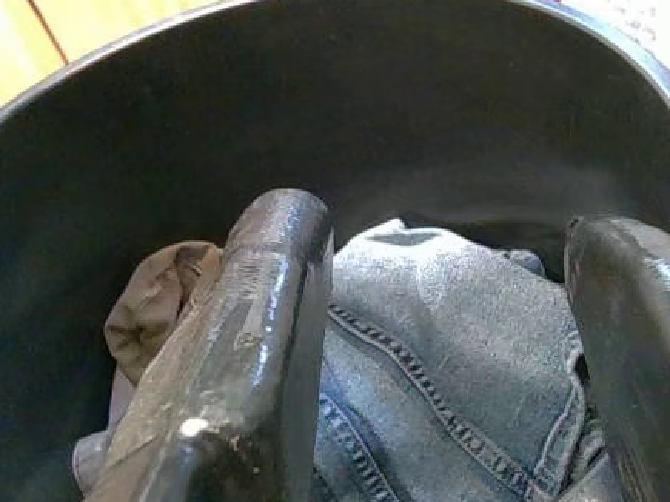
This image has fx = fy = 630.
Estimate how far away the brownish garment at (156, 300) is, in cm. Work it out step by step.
Physical size ≈ 7.5 cm
Opposite edges: (113, 355), (202, 242)
Size in pixels = sqrt((202 - 113)^2 + (355 - 242)^2) = 144 px
Depth = focal length * physical size / size in pixels = 630 * 7.5 / 144 = 32.8 cm
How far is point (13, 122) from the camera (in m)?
0.292
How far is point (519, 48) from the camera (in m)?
0.270
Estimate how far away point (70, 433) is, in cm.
31.0
